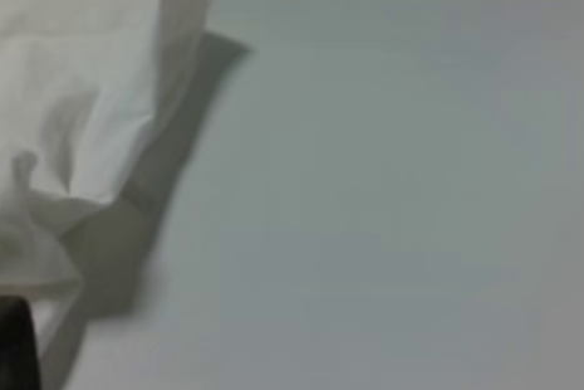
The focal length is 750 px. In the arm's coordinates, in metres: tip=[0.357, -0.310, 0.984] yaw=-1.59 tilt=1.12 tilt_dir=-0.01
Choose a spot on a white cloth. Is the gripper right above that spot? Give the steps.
White cloth: pixel (37, 91)
Where the gripper would land: below the image
Error right in the image ≈ -0.162 m
Error up in the image ≈ 0.276 m
Image right, in the arm's axes = (cos(yaw), sin(yaw)) = (cos(-1.59), sin(-1.59)) = (-0.019, -1.000)
Image up, in the arm's axes = (-sin(yaw), cos(yaw)) = (1.000, -0.019)
Move = error right · image right + error up · image up = -0.162 · (-0.019, -1.000) + 0.276 · (1.000, -0.019) = (0.279, 0.157) m
Goal = tip + move = (0.357, -0.310) + (0.279, 0.157) = (0.636, -0.153) m
Distance to move = √(0.279² + 0.157²) = 0.320 m
Lined up (within 0.02 m)? 0.320 ≥ 0.02, so no
